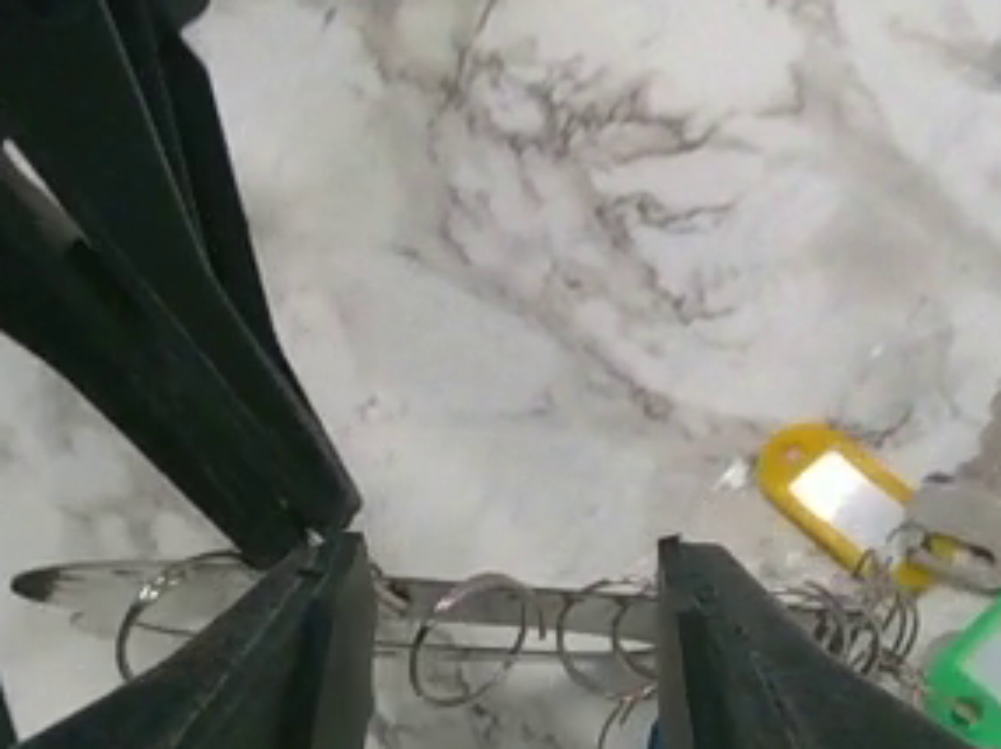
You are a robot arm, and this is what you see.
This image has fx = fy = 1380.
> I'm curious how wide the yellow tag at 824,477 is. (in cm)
2.2 cm
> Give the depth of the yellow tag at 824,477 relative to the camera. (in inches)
11.9 in
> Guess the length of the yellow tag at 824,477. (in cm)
3.5 cm
